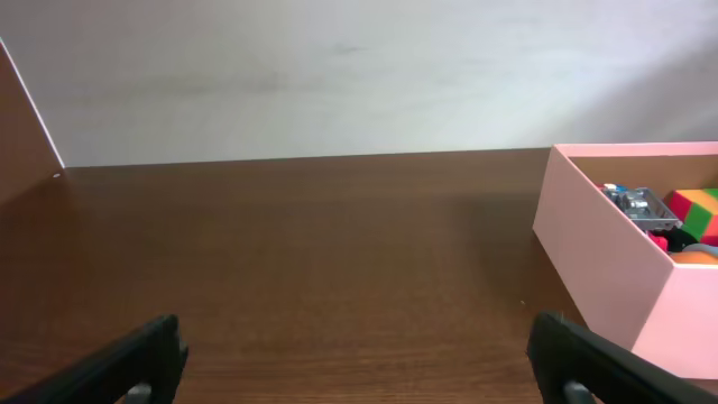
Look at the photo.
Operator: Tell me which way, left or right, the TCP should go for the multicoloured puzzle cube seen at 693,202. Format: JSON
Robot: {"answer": "right"}
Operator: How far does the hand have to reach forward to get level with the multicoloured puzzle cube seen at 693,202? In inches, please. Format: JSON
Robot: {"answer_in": 9.7}
